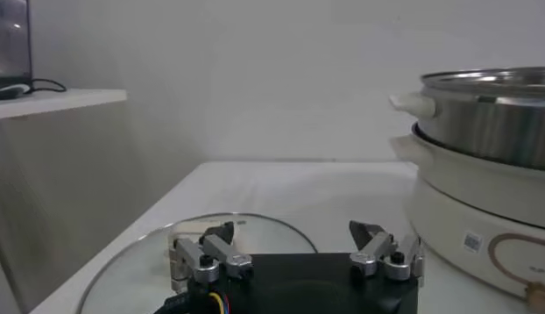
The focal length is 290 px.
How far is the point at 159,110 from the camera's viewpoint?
750 millimetres

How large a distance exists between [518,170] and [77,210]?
1.07 metres

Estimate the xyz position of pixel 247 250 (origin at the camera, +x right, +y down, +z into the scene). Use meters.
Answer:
(-0.034, 0.129, 0.398)

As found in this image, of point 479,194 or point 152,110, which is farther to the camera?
point 152,110

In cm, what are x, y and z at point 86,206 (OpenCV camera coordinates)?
(-57.8, 15.4, 89.7)

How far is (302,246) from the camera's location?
1.295ft

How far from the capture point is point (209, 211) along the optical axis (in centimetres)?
51.3

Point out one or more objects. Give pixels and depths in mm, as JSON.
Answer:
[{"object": "lid", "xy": [145, 267], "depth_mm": 372}]

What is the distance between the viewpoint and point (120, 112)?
77.0cm

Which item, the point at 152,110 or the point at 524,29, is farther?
the point at 152,110

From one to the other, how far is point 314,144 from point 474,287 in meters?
0.46

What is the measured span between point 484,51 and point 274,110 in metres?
0.46

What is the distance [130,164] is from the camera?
32.27 inches

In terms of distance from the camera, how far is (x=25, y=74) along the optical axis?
0.56m

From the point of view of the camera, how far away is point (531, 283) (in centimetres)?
27.0

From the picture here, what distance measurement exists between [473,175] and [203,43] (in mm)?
604

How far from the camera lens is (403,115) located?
0.66 meters

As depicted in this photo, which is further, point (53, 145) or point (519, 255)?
point (53, 145)
